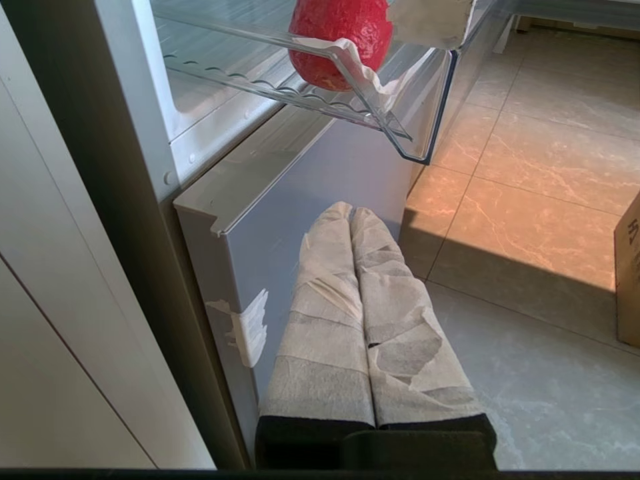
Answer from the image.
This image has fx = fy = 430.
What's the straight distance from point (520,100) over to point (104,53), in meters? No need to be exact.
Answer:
about 2.17 meters
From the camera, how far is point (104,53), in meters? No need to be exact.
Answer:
about 0.25 meters
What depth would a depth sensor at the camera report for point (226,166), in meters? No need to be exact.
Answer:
about 0.37 meters
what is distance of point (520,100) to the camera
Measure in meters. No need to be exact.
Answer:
about 2.07 meters
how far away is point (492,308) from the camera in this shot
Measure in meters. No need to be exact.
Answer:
about 1.24 meters
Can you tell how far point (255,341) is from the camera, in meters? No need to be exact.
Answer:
about 0.42 meters
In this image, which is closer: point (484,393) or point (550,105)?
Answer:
point (484,393)
